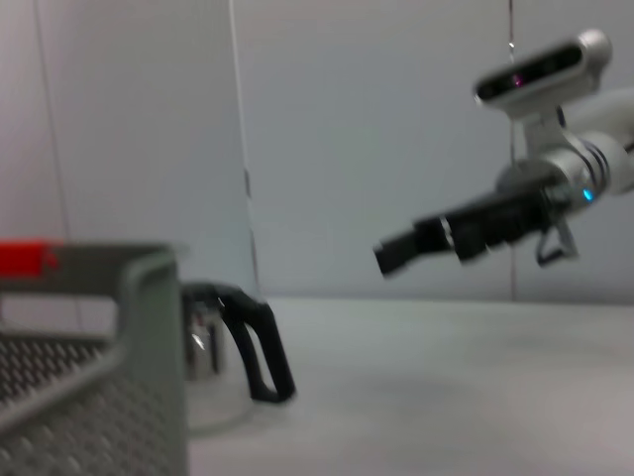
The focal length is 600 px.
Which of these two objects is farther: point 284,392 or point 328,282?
point 328,282

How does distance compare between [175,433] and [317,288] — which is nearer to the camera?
[175,433]

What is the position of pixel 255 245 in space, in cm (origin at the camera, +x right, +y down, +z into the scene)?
(-8.9, 0.5, 96.6)

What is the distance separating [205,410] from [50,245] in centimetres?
23.3

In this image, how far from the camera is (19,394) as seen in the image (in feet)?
1.38

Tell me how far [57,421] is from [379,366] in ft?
1.45

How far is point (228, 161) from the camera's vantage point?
2.938 ft

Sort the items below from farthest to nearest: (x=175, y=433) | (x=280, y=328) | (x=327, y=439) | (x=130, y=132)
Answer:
(x=280, y=328), (x=130, y=132), (x=327, y=439), (x=175, y=433)

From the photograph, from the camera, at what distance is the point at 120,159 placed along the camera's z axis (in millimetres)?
669

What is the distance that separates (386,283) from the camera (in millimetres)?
912

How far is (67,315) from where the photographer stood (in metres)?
0.61

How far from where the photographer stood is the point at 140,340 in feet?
0.95

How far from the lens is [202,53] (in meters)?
0.83

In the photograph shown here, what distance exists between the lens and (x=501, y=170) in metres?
0.84

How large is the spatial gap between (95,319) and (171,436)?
35.2 centimetres

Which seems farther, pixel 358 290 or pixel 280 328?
pixel 358 290

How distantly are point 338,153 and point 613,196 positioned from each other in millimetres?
378

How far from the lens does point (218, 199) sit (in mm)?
871

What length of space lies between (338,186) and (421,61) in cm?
21.2

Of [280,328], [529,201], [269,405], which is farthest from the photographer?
[280,328]

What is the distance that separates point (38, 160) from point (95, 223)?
9.3 centimetres

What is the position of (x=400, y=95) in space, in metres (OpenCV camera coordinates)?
(0.128, -0.209, 0.862)

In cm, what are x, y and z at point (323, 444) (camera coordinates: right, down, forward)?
(1.0, 16.4, 49.1)
